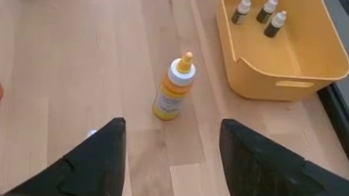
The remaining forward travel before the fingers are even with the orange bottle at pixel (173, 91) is 22.8 centimetres.
